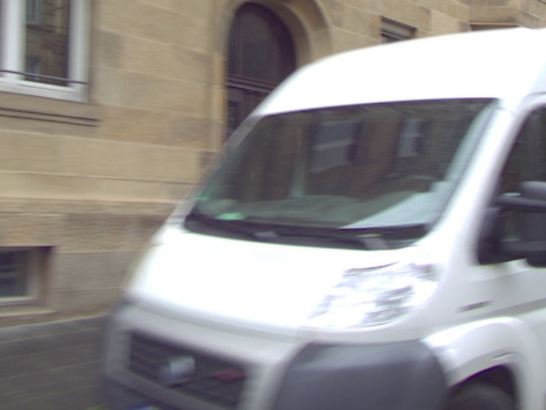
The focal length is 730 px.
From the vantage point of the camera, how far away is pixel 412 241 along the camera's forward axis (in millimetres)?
3338

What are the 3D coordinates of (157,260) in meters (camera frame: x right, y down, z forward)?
(-0.64, 0.30, 4.01)

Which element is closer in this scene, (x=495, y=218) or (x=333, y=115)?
(x=495, y=218)

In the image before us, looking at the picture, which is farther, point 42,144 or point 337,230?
point 42,144

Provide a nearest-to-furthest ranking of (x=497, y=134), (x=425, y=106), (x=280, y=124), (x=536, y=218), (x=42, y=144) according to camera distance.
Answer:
(x=536, y=218) → (x=497, y=134) → (x=425, y=106) → (x=280, y=124) → (x=42, y=144)

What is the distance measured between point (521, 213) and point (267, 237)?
3.87 ft

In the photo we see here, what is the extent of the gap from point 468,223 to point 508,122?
24.6 inches

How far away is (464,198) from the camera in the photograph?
3410 millimetres

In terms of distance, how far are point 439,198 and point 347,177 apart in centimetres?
163

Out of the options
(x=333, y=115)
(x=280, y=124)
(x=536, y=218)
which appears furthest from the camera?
(x=280, y=124)

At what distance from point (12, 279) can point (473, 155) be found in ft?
16.9

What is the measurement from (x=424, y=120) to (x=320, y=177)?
1366 mm

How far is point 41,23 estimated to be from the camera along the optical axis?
10.5 metres

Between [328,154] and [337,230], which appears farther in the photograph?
[328,154]

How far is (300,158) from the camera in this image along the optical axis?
5401 mm

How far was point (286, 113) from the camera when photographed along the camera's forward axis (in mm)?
4708

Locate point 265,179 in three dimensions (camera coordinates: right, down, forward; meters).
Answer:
(-0.06, -0.17, 4.83)

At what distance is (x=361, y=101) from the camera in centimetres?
434

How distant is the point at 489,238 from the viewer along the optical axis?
3.39 m

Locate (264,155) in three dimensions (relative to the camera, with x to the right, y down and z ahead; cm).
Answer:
(-6, -33, 503)

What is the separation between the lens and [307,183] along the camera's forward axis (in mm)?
5461

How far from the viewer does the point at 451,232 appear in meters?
3.34

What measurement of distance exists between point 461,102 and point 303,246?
43.5 inches
